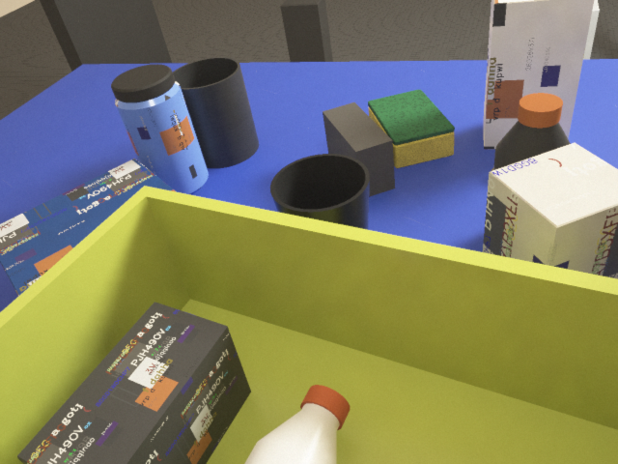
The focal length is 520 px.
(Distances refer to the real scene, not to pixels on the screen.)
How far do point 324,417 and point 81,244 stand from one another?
8.12 inches

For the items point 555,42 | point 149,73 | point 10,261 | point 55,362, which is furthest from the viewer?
point 149,73

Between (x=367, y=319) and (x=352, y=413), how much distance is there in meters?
0.066

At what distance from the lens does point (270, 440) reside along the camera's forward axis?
306 millimetres

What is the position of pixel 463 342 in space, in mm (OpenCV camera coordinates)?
(102, 73, 346)

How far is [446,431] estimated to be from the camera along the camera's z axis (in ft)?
1.142

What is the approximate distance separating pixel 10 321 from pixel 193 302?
17.3 cm

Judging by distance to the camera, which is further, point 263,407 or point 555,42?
point 555,42

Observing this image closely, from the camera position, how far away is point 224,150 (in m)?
0.638

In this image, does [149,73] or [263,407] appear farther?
[149,73]

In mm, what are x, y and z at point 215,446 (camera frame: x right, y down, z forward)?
(-65, 148, 363)

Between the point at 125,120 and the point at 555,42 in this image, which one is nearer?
the point at 555,42

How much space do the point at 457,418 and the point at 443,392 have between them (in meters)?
0.021

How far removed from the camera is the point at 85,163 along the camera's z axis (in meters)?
0.716

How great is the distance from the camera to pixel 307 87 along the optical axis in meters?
0.795

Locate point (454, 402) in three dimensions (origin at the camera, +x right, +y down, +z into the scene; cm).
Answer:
(10.1, 11.8, 36.3)

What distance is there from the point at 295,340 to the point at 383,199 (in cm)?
20.0

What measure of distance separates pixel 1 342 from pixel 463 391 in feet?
0.997

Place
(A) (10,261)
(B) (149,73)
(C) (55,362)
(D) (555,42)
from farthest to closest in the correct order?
(B) (149,73)
(D) (555,42)
(A) (10,261)
(C) (55,362)

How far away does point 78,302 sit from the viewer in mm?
367

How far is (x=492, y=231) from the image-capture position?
38.8cm

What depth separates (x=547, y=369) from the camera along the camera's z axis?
1.071 feet

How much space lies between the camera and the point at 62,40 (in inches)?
79.72
